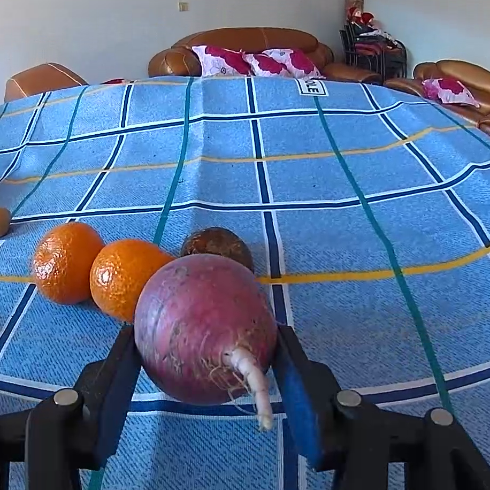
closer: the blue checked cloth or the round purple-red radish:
the round purple-red radish
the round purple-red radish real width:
44 mm
